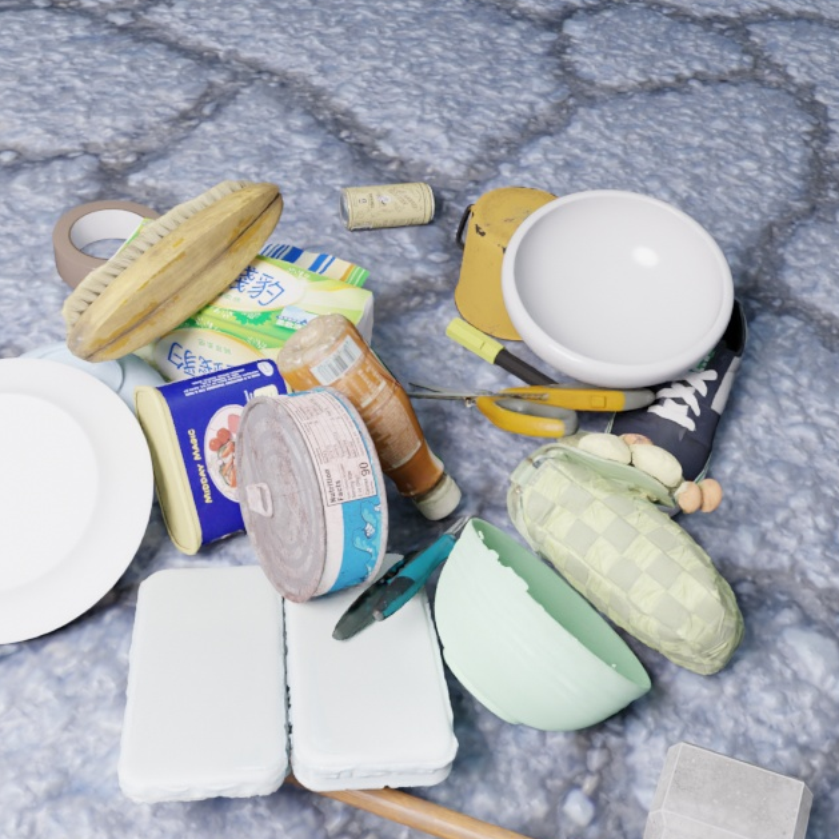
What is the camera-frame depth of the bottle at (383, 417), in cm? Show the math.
Edges: (294, 333), (461, 496)
Actual size parallel to the image plane: about 16.2 cm
Apparent size = sqrt((461 - 294)^2 + (496 - 333)^2) = 233 px
Focal length: about 1220 px
Depth = focal length * actual size / apparent size = 1220 * 16.2 / 233 = 84.8 cm
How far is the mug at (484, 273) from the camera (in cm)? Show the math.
Edges: (521, 187), (486, 334)
Actual size parallel to the image plane: about 12.9 cm
Apparent size = sqrt((521 - 486)^2 + (334 - 187)^2) = 151 px
Depth = focal length * actual size / apparent size = 1220 * 12.9 / 151 = 104.2 cm
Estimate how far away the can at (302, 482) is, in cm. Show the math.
Edges: (310, 389), (310, 599)
Actual size parallel to the image plane: about 13.1 cm
Apparent size = 599 - 389 = 210 px
Depth = focal length * actual size / apparent size = 1220 * 13.1 / 210 = 76.1 cm
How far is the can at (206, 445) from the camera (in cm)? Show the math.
Edges: (205, 374), (241, 531)
Actual size parallel to the image plane: about 10.9 cm
Apparent size = sqrt((241 - 205)^2 + (531 - 374)^2) = 161 px
Depth = focal length * actual size / apparent size = 1220 * 10.9 / 161 = 82.6 cm
